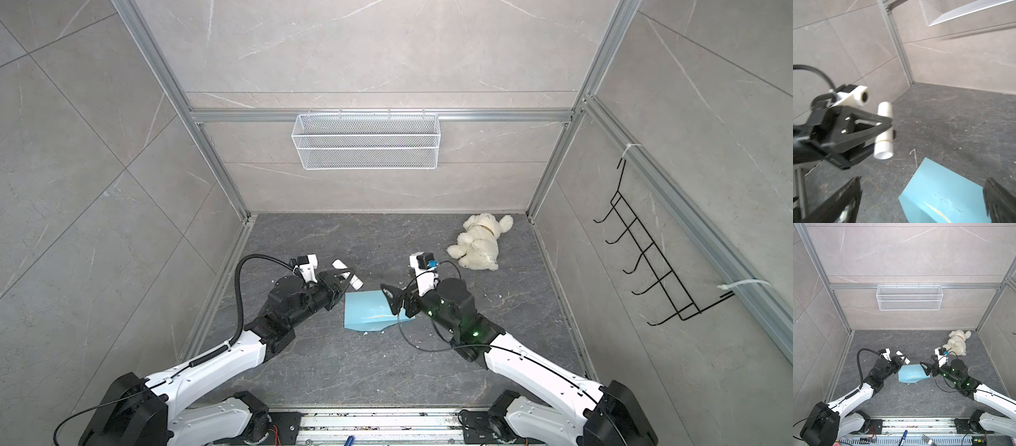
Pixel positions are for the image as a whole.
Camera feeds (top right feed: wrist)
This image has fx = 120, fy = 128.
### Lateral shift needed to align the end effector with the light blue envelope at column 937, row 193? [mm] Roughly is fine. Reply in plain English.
40 millimeters to the right.

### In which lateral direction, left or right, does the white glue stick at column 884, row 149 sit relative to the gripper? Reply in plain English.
The white glue stick at column 884, row 149? left.

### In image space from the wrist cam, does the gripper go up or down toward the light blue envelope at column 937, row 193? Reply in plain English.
Camera frame says down.

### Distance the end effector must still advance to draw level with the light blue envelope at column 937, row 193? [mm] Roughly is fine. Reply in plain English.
Approx. 130 millimeters.

